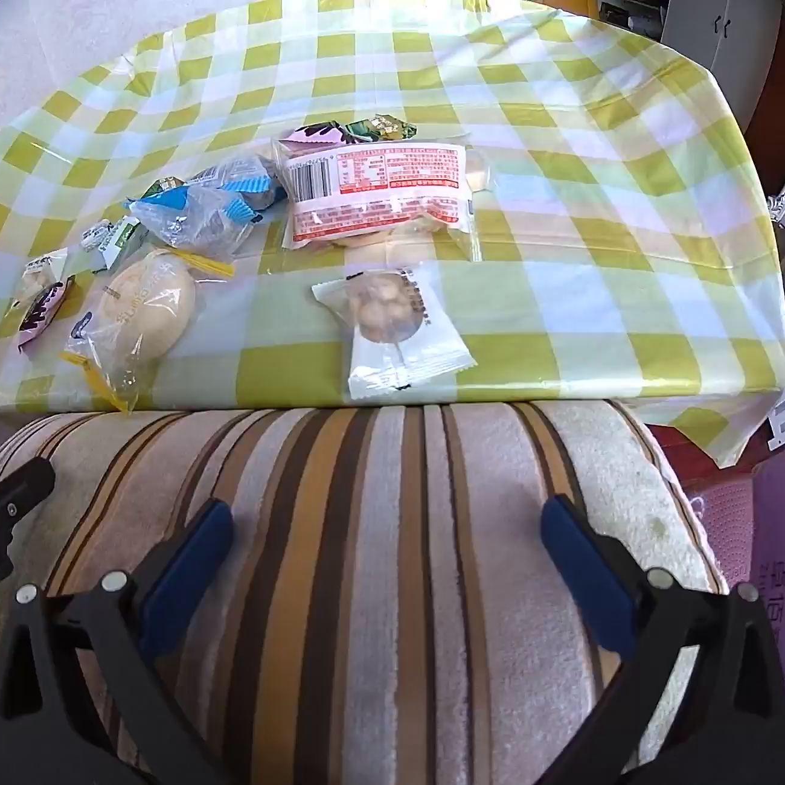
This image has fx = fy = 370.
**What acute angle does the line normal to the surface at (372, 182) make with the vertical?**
41°

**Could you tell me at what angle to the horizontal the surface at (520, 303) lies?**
0°

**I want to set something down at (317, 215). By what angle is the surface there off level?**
62°

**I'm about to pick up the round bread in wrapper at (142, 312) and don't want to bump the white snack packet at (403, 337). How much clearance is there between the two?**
2.6 in

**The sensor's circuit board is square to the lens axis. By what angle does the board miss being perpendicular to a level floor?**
65°

